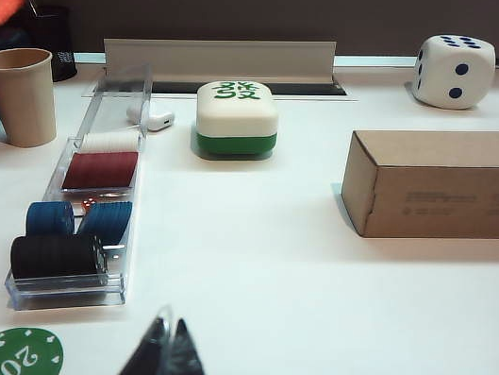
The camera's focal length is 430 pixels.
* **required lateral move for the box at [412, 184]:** right
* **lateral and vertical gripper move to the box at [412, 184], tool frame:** 16.1 cm to the right; 9.2 cm down
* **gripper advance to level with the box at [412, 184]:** 21.5 cm
